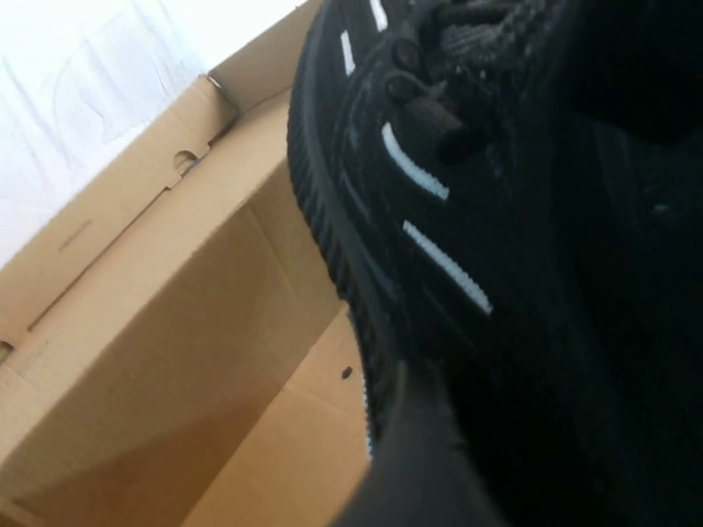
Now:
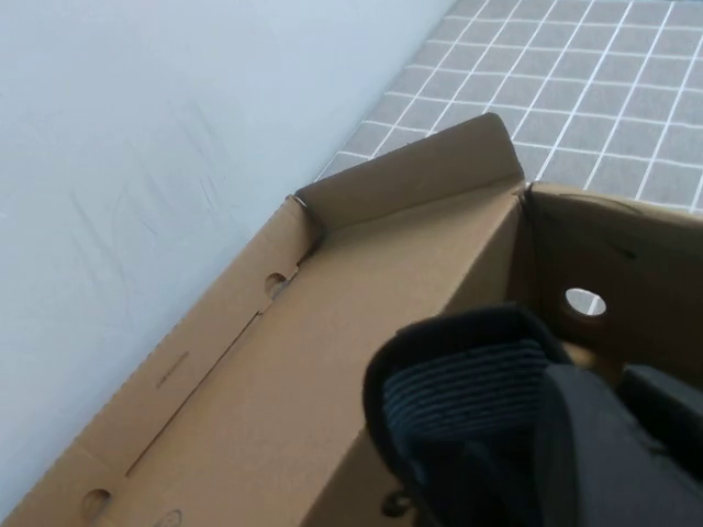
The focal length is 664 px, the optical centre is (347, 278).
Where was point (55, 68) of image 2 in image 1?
out of view
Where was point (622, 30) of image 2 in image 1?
out of view
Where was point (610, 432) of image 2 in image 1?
on the gripper
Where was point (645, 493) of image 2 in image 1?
on the gripper
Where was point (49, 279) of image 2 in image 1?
out of view
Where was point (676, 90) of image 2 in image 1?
out of view
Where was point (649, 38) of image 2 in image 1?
out of view
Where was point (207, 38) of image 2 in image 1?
out of view
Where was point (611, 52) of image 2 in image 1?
out of view
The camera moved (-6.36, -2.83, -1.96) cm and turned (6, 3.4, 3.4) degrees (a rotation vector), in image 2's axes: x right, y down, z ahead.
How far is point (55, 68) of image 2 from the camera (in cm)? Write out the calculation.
Same point in image 1: out of view, so can't triangulate
Depth: about 39.1 cm
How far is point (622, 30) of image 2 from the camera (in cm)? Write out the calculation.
Same point in image 1: out of view, so can't triangulate
Depth: about 68.5 cm
